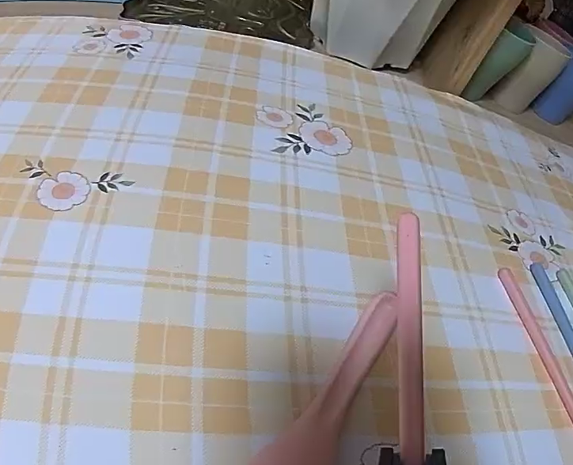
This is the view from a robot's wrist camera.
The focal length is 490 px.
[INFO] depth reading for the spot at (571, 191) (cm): 41
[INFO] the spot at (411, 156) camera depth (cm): 35
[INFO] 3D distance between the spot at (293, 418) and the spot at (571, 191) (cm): 36
